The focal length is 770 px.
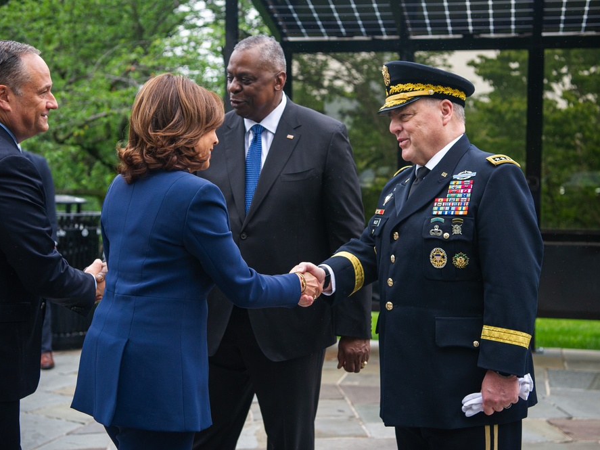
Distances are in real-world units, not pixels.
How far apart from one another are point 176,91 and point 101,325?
31.5 inches

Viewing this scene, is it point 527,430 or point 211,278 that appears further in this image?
point 527,430

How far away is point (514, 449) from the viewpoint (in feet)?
8.70

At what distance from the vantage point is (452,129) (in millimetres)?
2854

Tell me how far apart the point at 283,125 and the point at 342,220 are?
502mm

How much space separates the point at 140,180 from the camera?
252 centimetres

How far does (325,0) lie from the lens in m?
6.58

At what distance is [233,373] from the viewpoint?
333 centimetres

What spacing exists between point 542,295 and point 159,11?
35.0ft

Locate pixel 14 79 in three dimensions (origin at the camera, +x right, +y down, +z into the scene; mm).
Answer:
(-1054, -537, 2824)

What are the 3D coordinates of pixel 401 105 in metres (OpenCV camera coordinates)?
(0.38, -0.44, 2.83)

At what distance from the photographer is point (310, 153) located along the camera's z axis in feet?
11.0

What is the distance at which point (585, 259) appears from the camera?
7156 millimetres

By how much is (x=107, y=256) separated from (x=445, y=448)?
4.42ft

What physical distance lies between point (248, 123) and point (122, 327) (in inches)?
52.3

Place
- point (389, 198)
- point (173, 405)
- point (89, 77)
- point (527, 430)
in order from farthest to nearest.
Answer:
point (89, 77) → point (527, 430) → point (389, 198) → point (173, 405)

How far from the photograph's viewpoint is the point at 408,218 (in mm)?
2801

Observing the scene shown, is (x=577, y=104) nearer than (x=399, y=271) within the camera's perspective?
No

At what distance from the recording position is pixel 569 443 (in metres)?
4.66

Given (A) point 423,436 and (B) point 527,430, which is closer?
(A) point 423,436

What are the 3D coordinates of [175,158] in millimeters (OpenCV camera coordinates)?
(-405, -216, 2492)

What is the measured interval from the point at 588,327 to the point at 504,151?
3647 millimetres

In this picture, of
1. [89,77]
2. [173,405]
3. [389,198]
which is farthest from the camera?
[89,77]
